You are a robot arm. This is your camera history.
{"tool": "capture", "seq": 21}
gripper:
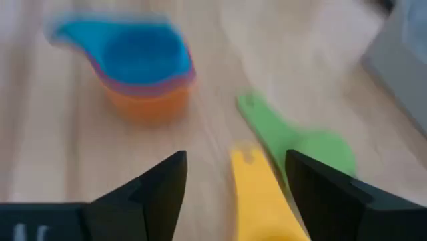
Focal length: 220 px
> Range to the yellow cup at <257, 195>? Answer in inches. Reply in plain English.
From the viewpoint of this photo, the yellow cup at <257, 195> is 6 inches away.
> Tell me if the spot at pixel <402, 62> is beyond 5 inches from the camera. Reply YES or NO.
YES
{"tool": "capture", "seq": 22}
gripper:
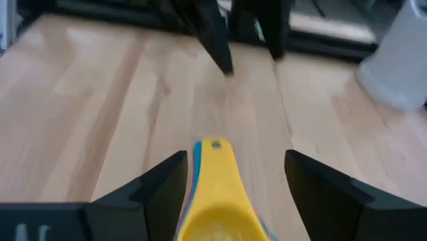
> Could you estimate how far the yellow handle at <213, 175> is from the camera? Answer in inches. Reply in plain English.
In camera coordinates, the yellow handle at <213, 175> has a depth of 7 inches.
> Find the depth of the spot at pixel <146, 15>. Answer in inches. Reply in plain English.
From where the picture was taken, the spot at pixel <146, 15> is about 15 inches away.
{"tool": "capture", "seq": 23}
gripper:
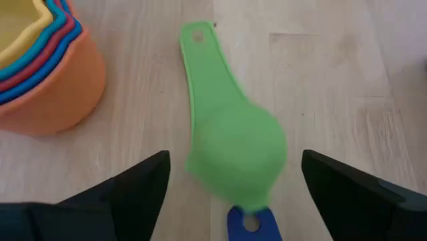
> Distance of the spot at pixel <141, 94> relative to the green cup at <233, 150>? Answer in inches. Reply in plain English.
distance from the green cup at <233, 150> to the spot at pixel <141, 94> is roughly 3 inches
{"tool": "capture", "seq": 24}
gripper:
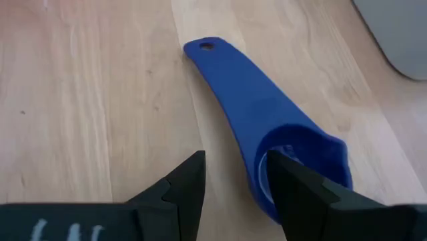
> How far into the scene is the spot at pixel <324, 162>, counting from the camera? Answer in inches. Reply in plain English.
The camera sees the spot at pixel <324, 162> at a depth of 4 inches.
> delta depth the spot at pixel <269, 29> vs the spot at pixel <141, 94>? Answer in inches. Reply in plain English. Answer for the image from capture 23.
The depth offset of the spot at pixel <269, 29> relative to the spot at pixel <141, 94> is 1 inch.
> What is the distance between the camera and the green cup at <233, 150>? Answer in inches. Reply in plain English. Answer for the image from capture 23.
In camera coordinates, the green cup at <233, 150> has a depth of 5 inches.
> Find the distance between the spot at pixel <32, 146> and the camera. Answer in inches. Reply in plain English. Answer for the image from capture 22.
The spot at pixel <32, 146> lies at roughly 9 inches from the camera.
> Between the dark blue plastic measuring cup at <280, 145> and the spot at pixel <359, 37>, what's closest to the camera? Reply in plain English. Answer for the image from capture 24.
Weighing the dark blue plastic measuring cup at <280, 145> against the spot at pixel <359, 37> for camera distance, the nearer is the dark blue plastic measuring cup at <280, 145>.
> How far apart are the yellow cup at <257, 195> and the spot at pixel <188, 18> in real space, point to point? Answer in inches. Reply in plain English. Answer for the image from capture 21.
The distance separating the yellow cup at <257, 195> and the spot at pixel <188, 18> is roughly 10 inches.
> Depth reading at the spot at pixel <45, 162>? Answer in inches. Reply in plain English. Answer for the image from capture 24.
The spot at pixel <45, 162> has a depth from the camera of 4 inches.
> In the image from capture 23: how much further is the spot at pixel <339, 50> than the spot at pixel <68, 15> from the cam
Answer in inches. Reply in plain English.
Subtracting the depth of the spot at pixel <68, 15> from that of the spot at pixel <339, 50> gives 3 inches.
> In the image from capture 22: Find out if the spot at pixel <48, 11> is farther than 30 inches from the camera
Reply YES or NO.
NO
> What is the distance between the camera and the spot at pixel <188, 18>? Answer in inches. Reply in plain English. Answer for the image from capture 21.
The spot at pixel <188, 18> lies at roughly 11 inches from the camera.
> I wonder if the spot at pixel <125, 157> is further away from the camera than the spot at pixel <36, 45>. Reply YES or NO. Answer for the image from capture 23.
YES
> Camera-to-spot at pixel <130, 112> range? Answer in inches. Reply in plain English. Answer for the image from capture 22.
Looking through the camera, the spot at pixel <130, 112> is about 11 inches away.
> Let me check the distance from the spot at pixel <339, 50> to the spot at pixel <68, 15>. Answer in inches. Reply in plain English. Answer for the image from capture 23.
Taking depth into account, the spot at pixel <339, 50> and the spot at pixel <68, 15> are 7 inches apart.
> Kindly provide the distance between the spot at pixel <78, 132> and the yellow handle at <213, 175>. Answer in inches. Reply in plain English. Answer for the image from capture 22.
From the spot at pixel <78, 132> to the yellow handle at <213, 175> it is 7 inches.
